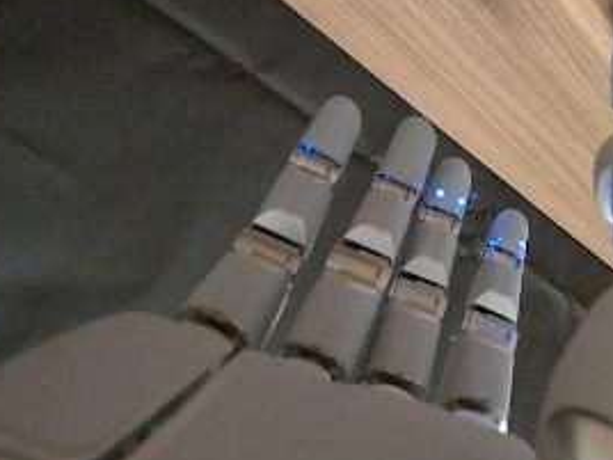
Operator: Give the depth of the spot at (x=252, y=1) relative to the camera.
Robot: around 329mm
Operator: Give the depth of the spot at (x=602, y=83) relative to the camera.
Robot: around 231mm
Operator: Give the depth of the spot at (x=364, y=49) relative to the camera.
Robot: around 331mm
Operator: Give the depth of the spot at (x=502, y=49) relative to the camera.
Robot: around 253mm
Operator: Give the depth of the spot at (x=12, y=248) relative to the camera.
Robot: around 292mm
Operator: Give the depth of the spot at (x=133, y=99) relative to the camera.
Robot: around 309mm
